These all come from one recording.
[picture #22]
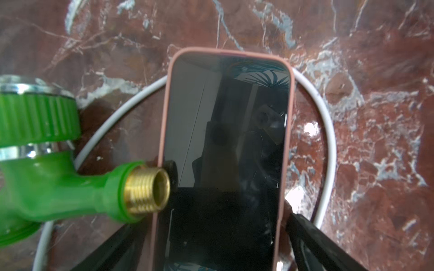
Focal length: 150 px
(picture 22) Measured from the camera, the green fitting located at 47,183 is 0.077 m away.
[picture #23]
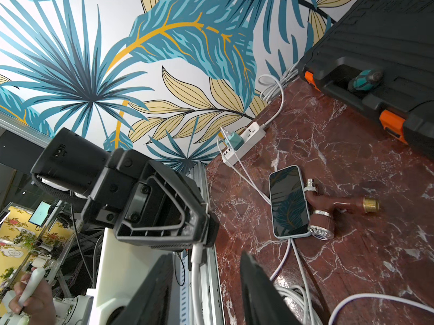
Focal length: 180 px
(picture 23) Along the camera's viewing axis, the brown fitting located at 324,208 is 0.333 m out.
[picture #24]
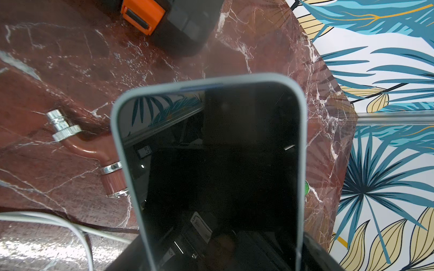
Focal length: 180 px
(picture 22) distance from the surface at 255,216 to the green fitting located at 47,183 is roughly 0.111 m
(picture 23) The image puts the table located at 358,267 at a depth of 0.287 m.
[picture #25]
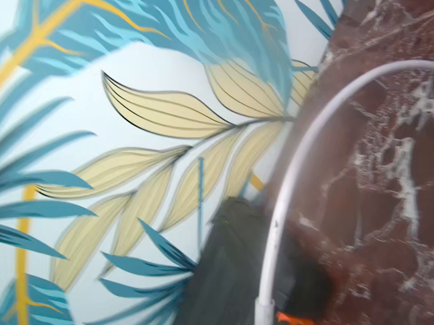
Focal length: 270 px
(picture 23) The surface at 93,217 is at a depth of 0.146 m.
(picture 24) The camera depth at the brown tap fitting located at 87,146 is 0.196 m.
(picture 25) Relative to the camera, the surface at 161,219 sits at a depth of 0.543 m.
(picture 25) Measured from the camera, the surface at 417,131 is 0.289 m away.
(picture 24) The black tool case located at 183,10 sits 0.190 m from the camera.
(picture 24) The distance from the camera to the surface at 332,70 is 0.558 m.
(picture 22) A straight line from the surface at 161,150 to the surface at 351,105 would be 0.124 m long.
